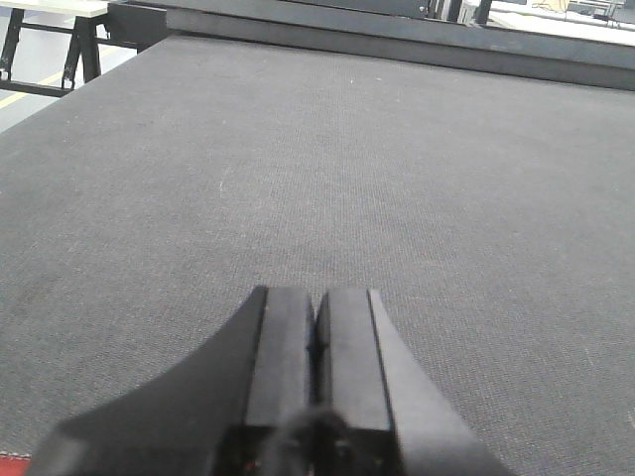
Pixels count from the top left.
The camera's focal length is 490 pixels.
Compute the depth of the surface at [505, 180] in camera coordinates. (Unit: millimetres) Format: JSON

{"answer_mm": 509}

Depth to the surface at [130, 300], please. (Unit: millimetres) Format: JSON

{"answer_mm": 282}

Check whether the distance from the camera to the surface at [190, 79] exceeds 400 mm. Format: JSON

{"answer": true}

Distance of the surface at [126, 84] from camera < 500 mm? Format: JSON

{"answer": false}

